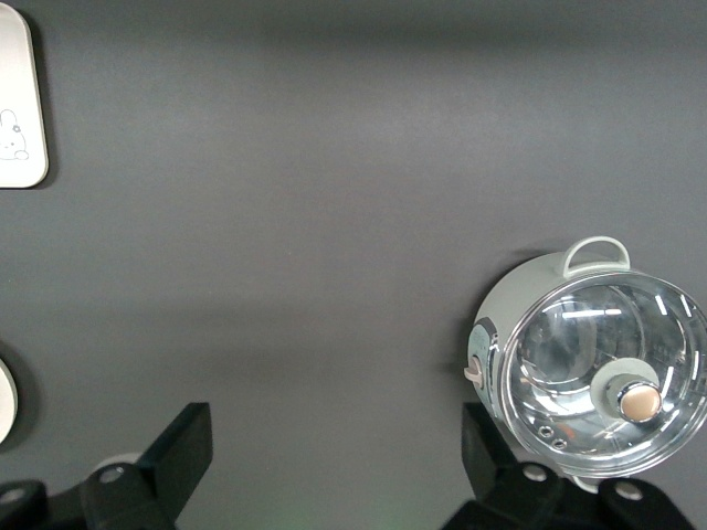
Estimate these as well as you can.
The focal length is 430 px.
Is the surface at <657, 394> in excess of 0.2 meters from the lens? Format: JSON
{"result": true}
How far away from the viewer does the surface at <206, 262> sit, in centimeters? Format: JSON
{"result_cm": 57.9}
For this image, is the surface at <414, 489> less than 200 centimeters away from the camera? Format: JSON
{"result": true}
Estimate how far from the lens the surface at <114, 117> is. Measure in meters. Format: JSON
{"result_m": 0.545}
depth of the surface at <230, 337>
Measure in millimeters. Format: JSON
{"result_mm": 599}
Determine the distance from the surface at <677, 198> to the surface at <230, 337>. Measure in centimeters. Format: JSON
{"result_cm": 62.8}
